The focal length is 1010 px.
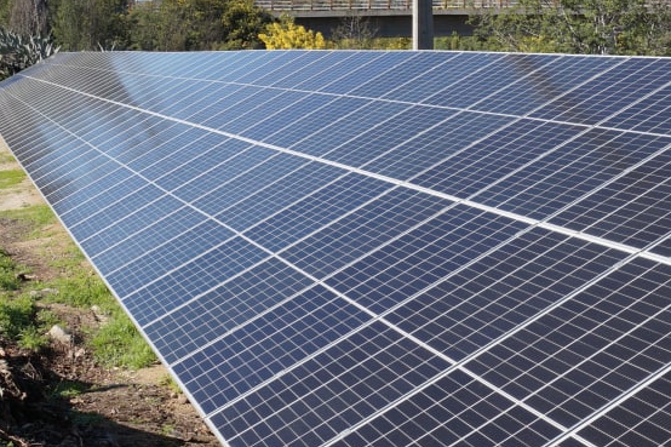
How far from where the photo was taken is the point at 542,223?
881 cm

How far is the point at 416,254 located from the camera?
9285 mm

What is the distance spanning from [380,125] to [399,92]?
6.31 ft

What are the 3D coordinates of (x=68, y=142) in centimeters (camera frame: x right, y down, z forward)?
(-578, -180, 2351)

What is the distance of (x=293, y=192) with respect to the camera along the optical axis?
12.8 meters

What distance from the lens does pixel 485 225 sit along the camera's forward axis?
927cm

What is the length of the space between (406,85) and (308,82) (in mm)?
4183

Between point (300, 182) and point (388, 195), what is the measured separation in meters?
2.14

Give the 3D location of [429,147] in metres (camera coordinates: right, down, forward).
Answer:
(1.16, -0.94, 12.42)

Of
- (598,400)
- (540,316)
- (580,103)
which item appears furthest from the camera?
(580,103)

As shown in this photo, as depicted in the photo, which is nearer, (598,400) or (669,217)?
(598,400)

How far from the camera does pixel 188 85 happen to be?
25.8 metres

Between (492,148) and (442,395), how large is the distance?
16.7 feet

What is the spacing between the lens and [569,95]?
12.5m

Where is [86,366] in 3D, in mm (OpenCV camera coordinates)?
(-3310, 1934, 14455)

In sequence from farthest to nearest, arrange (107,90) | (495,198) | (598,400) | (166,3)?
(166,3) > (107,90) > (495,198) > (598,400)

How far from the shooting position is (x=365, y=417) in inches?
282

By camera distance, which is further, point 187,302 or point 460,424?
point 187,302

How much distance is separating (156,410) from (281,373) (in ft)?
16.0

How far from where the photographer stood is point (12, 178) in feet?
101

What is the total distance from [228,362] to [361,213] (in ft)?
8.63

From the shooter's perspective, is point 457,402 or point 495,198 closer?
point 457,402

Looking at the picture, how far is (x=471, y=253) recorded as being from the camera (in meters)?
8.82
